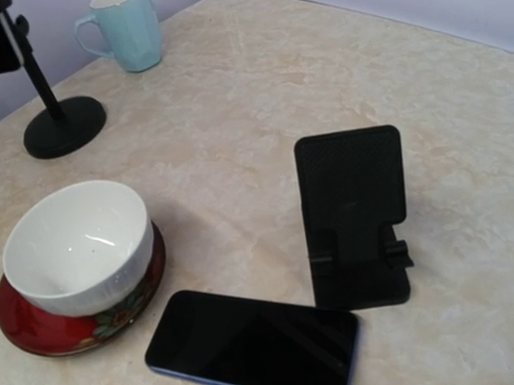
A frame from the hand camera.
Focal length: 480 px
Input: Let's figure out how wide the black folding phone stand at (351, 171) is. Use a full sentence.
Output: The estimated width of the black folding phone stand at (351, 171) is 0.068 m.
